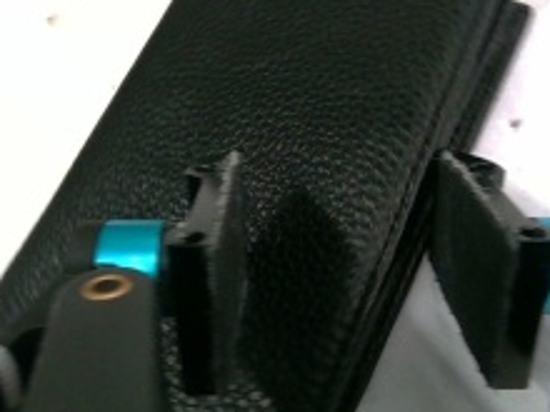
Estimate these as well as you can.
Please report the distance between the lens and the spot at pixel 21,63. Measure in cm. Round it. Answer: 21 centimetres
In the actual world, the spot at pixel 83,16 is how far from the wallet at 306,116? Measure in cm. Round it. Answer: 13 centimetres
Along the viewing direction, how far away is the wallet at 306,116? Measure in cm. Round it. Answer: 11 centimetres
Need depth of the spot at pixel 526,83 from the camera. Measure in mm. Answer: 115 millimetres
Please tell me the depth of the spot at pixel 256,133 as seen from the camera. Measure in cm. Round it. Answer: 12 centimetres
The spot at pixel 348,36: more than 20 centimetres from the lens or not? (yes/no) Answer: no
